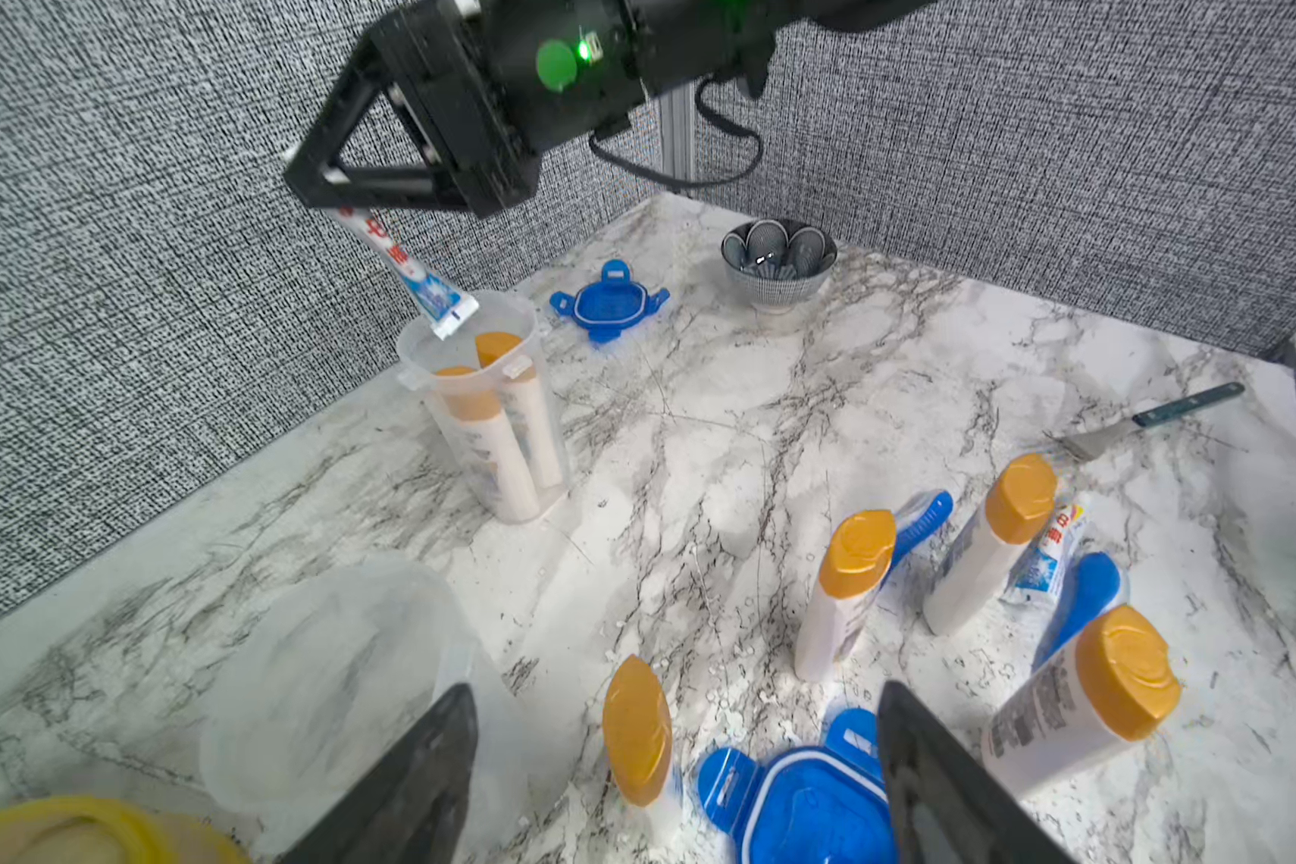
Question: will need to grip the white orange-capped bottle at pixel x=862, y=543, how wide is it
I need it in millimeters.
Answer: 28 mm

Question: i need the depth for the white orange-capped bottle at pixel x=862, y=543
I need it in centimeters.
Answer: 21.5 cm

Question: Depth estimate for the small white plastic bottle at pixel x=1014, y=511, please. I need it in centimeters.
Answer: 22.6 cm

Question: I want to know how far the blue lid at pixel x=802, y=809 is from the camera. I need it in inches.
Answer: 9.7 in

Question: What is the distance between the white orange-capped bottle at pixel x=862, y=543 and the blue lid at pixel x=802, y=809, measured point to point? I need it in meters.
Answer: 0.133 m

